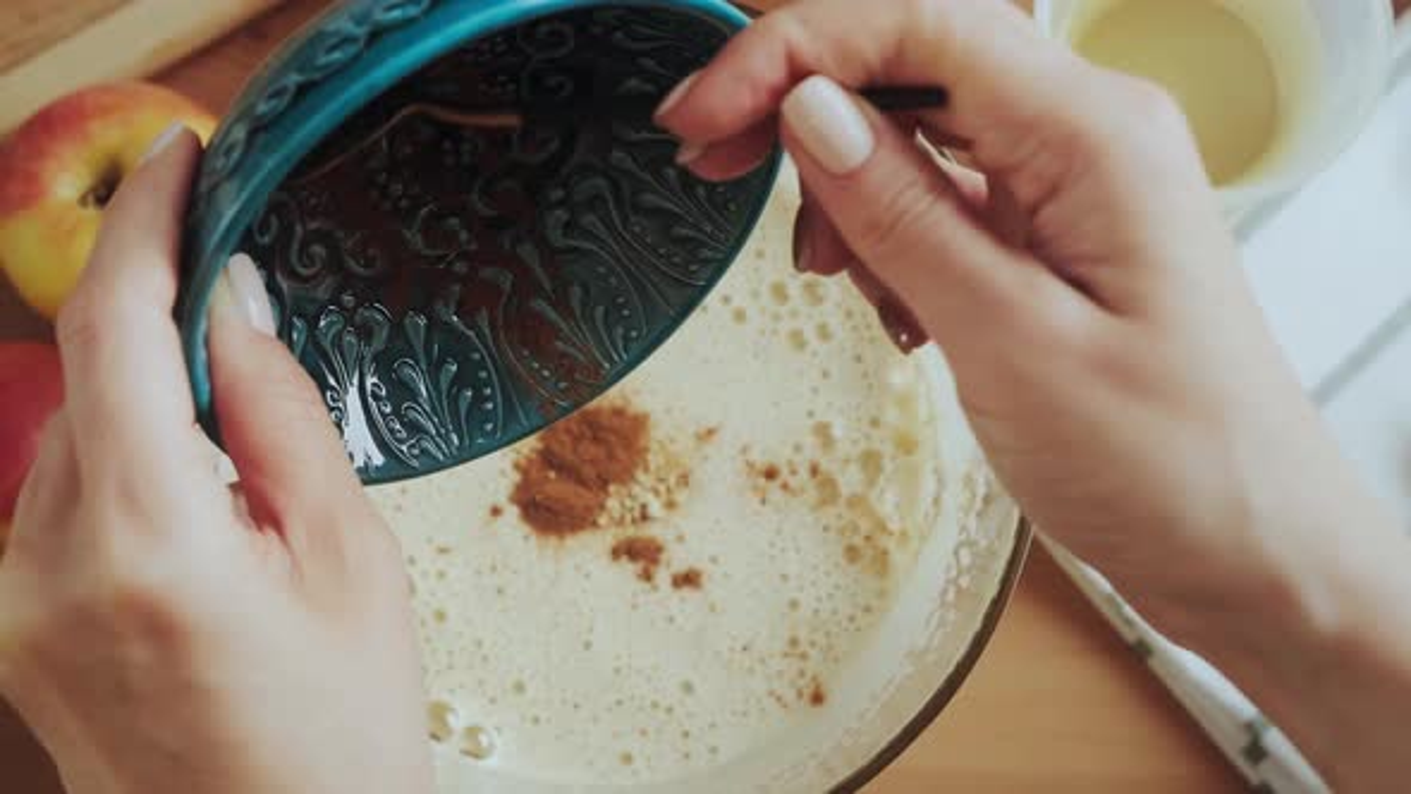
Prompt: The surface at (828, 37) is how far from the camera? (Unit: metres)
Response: 0.344 meters

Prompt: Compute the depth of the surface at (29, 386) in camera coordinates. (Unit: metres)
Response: 0.439 meters

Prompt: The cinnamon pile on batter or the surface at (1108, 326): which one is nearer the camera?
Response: The surface at (1108, 326)

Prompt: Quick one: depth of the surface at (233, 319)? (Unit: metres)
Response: 0.320 meters

